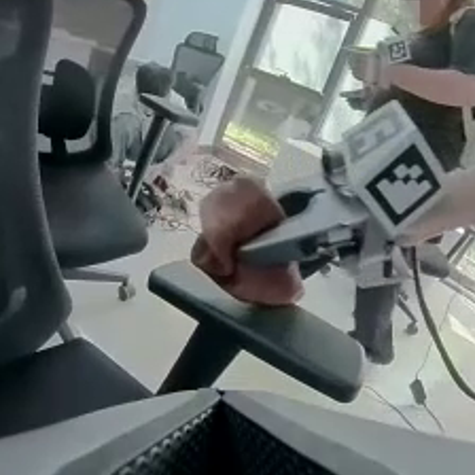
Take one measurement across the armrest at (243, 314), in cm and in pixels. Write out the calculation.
True span ~ 24.0 cm
Endpoints: (156, 269), (361, 376)
Span in the image = sqrt((361 - 156)**2 + (376 - 269)**2) = 231 px
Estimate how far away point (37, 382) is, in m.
0.383
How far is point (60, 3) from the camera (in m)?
0.760
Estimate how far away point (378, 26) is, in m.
2.401
